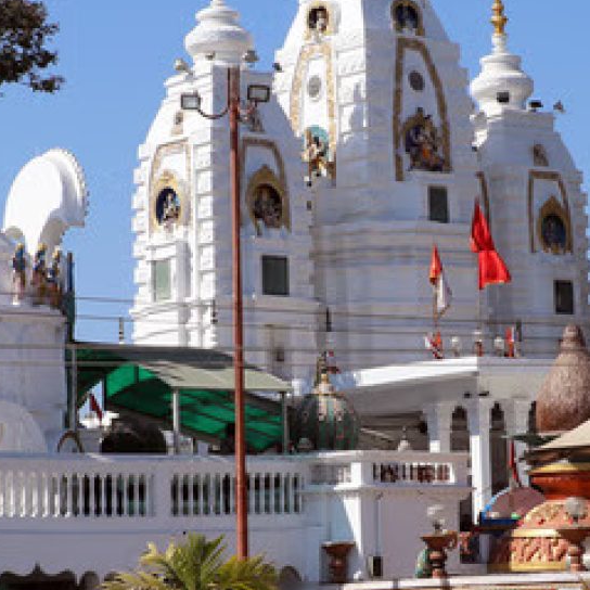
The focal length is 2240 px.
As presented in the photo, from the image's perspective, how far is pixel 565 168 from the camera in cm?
6351

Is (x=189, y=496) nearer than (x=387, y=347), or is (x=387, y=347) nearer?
(x=189, y=496)

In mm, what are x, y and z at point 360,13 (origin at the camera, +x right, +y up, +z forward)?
(1735, 7443, 59266)

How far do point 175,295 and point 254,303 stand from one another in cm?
204

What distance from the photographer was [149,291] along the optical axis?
56734 mm

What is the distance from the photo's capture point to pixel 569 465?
32316 millimetres

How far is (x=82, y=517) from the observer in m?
30.5

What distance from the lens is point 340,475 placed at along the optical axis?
109 ft

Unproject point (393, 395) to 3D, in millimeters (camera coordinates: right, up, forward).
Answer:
(2296, -2347, 52444)

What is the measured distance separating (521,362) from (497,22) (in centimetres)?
2054

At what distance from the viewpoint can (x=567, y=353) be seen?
35.7 m

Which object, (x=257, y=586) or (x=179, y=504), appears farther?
(x=179, y=504)

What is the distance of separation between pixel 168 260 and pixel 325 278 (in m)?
4.75

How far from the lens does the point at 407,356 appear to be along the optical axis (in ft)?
187

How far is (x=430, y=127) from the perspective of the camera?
5962cm

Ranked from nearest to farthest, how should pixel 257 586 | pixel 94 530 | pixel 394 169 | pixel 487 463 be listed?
pixel 257 586 < pixel 94 530 < pixel 487 463 < pixel 394 169

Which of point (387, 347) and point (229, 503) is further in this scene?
point (387, 347)

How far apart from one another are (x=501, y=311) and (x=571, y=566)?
32.4 meters

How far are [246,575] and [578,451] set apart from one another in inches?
269

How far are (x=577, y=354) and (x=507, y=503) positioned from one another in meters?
3.68

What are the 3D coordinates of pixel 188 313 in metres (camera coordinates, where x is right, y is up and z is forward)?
(-2.61, -0.46, 54.93)

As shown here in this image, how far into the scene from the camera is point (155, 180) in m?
57.1

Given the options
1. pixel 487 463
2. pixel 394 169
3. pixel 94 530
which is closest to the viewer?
pixel 94 530
